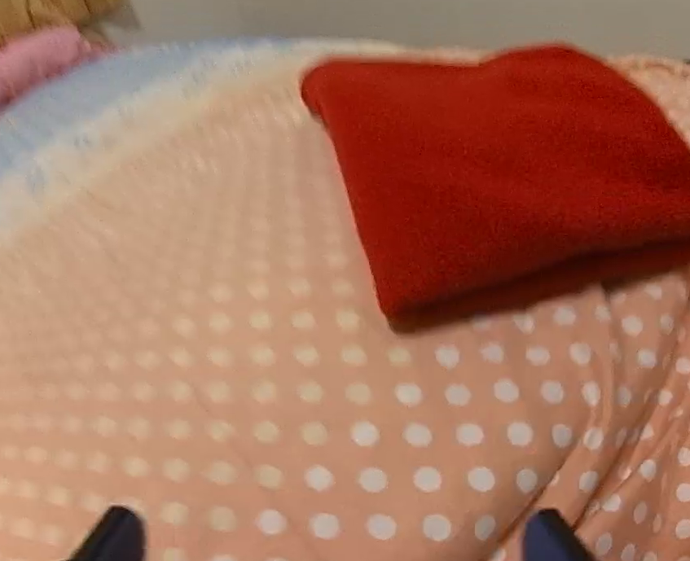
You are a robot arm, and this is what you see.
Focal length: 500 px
A string stretched from point x=20, y=501 to point x=655, y=290 would measure 12.7 inches.
Of point x=287, y=558 and point x=647, y=417, the one farther from the camera is point x=647, y=417.
Point x=287, y=558 and point x=215, y=135 sit about 14.9 inches from each other.
Seen from the camera, point x=20, y=501 lies at a depth of 7.1 inches.
The z-distance from the camera to point x=215, y=135 is 17.2 inches.
